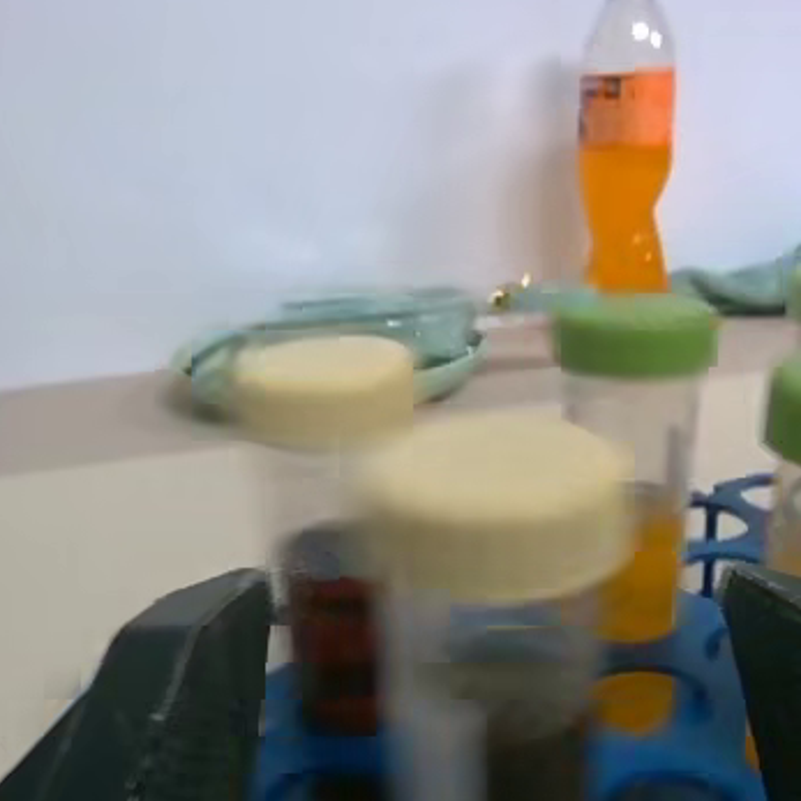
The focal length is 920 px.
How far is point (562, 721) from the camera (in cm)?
11.6
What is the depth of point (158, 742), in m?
0.07
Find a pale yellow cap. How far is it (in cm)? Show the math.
Position in the image: (492, 508)
Edges: (365, 507), (629, 507)
Apparent size = 629 − 365 = 264 px
True size ≈ 3.1 cm
Depth = focal length × true size ÷ apparent size = 920 × 3.1 ÷ 264 = 10.8 cm
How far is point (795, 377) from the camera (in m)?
0.14
